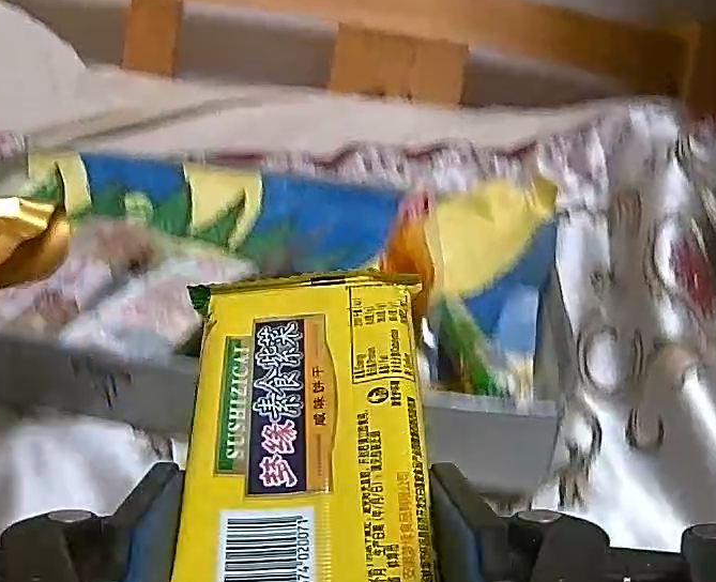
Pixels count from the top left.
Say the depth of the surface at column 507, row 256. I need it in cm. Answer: roughly 44.8 cm
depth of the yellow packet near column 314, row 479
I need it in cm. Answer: roughly 14.0 cm
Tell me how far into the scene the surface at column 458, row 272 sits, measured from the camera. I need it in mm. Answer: roughly 457 mm
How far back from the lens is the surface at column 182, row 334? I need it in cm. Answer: roughly 32.5 cm
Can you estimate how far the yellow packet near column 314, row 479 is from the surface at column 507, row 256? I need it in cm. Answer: roughly 32.6 cm
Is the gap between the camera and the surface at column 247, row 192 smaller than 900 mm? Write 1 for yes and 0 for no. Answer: 1
